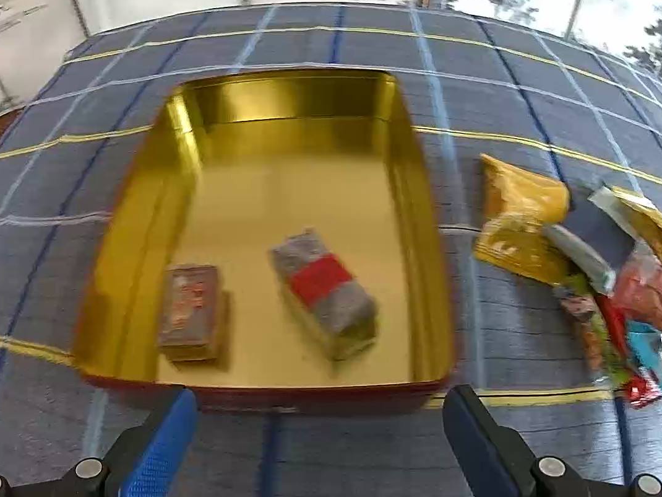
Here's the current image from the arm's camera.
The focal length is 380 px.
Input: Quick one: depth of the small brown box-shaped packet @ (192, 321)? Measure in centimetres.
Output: approx. 18.4 cm
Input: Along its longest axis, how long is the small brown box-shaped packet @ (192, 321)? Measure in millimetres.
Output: approx. 51 mm
